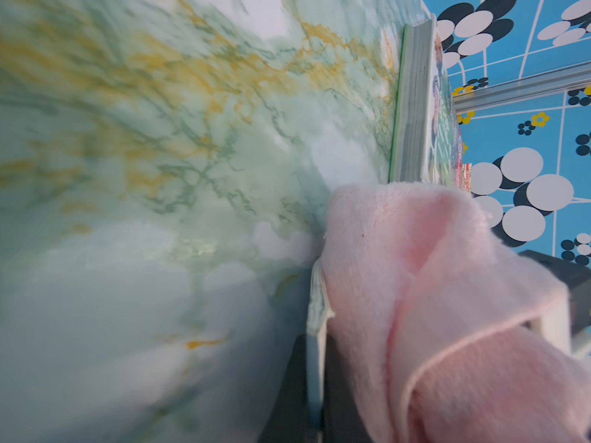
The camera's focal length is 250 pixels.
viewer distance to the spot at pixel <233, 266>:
3.4 inches.
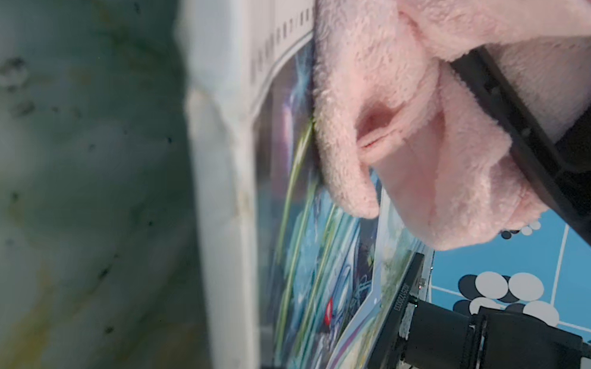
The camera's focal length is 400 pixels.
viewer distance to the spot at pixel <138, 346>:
3.2 inches.
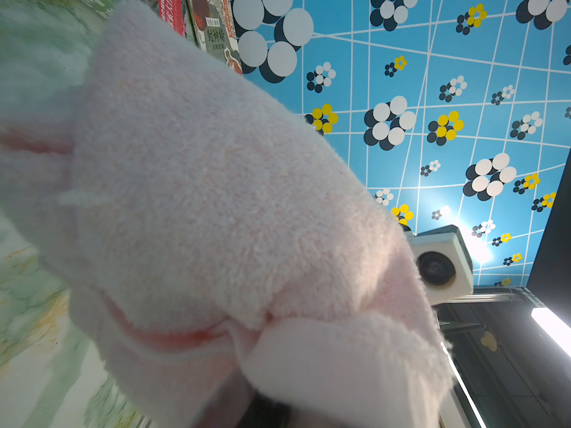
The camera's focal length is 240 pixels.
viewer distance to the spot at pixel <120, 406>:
11.6 inches.
